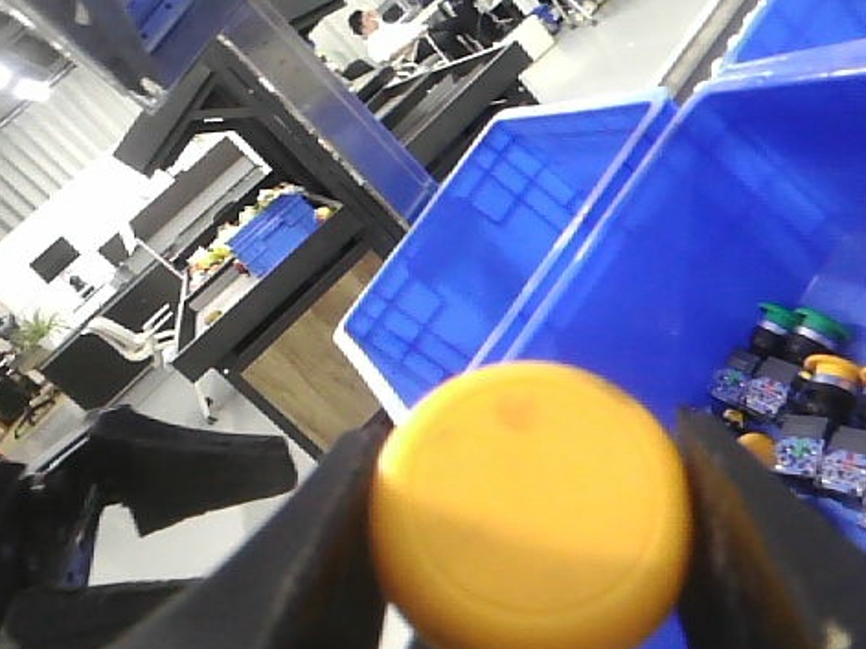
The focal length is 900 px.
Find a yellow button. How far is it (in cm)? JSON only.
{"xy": [532, 534], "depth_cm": 9.7}
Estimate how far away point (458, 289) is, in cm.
105.3
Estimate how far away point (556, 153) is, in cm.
99.7
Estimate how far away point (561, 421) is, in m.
0.106
